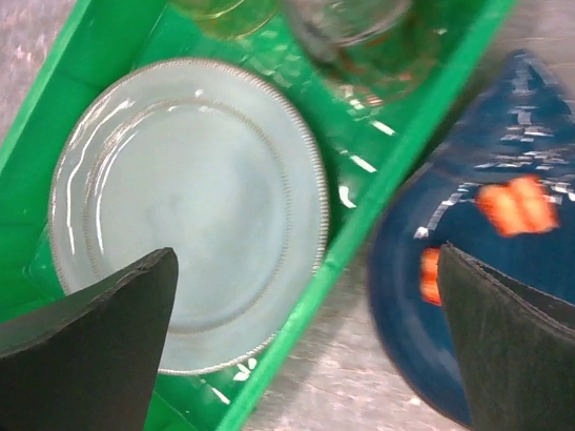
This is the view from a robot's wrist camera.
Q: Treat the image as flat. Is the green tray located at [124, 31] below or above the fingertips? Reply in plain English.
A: In the image, the green tray located at [124, 31] is above the fingertips.
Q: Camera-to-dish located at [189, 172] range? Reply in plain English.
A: Its depth is about 0.328 m.
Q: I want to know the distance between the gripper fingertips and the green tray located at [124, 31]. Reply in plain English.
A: About 0.267 m.
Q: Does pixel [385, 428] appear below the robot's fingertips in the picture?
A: Yes.
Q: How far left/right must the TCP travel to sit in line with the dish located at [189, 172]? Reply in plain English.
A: Roughly 0.085 m to the left for the dish located at [189, 172].
